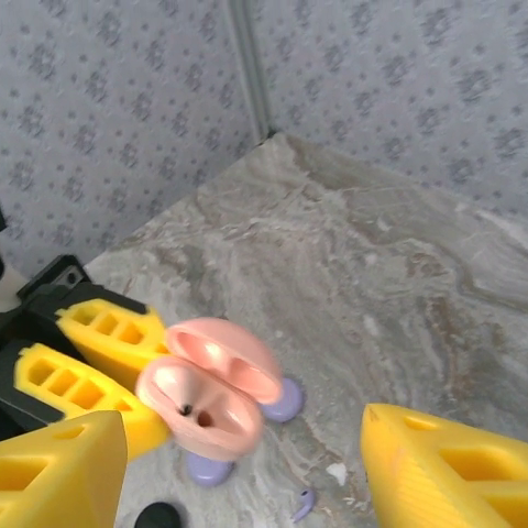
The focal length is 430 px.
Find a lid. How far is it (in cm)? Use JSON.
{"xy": [212, 343], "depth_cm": 15.6}
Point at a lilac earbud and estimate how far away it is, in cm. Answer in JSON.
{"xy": [308, 495], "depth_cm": 41.2}
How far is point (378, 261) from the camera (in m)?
0.595
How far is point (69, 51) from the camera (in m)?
0.637
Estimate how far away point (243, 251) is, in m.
0.673
